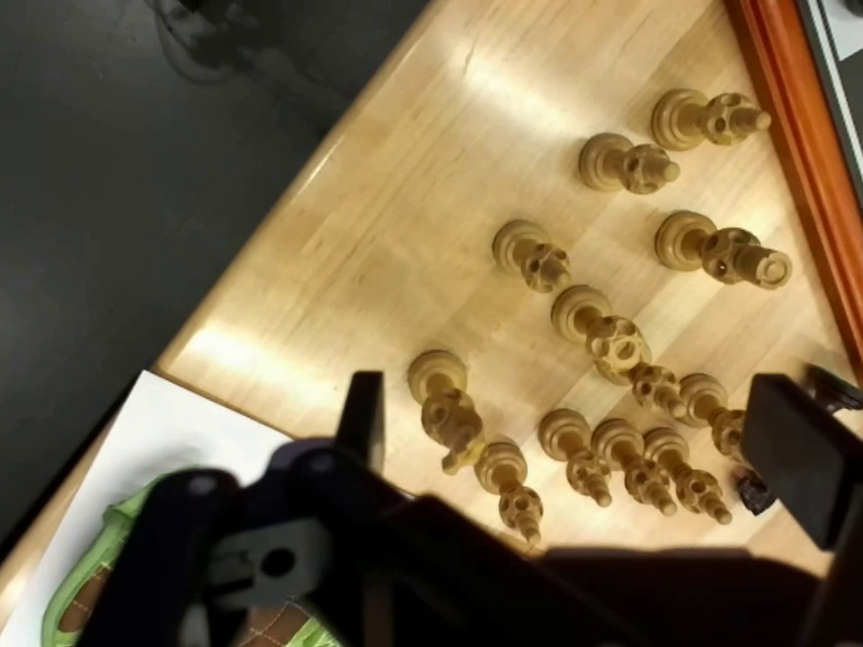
<question>With pixel x increasing to the right, is the image centre's x minus the pawn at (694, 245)'s x-coordinate positive or negative? Return JSON.</question>
<answer>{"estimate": "negative"}</answer>
<question>Suppose the pawn gets bumped rightward in the photo. Does that move it toward the centre? Return JSON.</question>
<answer>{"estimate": "no"}</answer>
